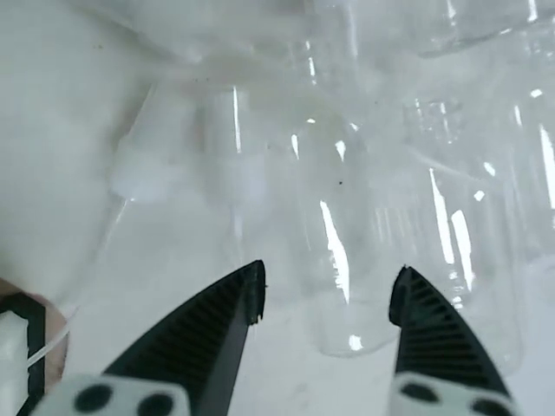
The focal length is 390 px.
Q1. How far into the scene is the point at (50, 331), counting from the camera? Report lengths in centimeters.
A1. 17.9 cm

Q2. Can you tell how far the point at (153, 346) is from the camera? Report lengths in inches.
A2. 3.5 in

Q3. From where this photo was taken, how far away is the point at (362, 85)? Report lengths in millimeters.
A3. 146 mm

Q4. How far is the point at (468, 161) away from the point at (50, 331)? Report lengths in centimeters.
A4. 19.8 cm

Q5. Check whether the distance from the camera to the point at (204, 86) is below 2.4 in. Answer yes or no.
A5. no

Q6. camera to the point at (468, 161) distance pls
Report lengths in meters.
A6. 0.160 m

